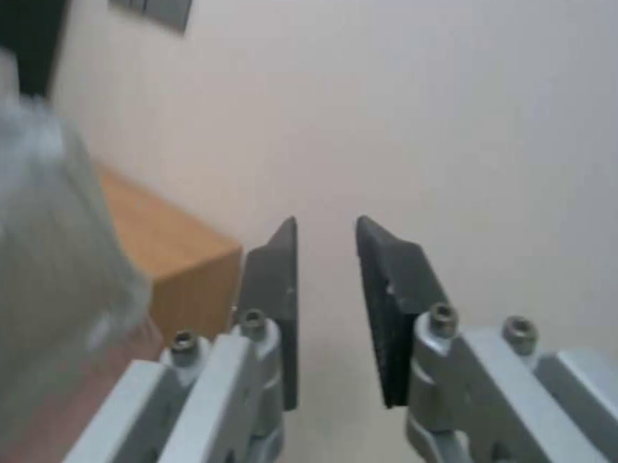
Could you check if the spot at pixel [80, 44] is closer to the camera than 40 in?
yep
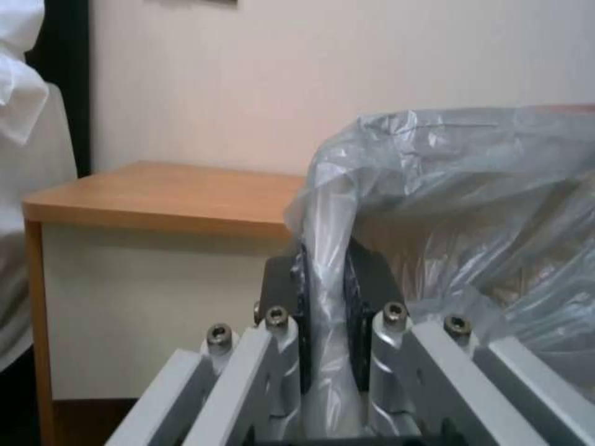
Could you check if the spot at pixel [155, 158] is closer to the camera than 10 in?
nope
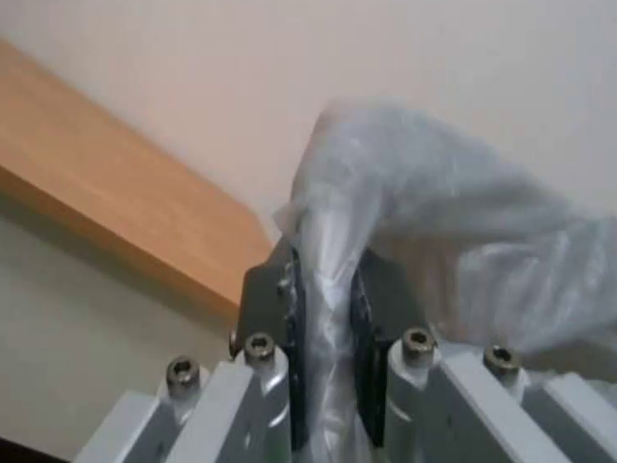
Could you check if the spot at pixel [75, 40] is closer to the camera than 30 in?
yep
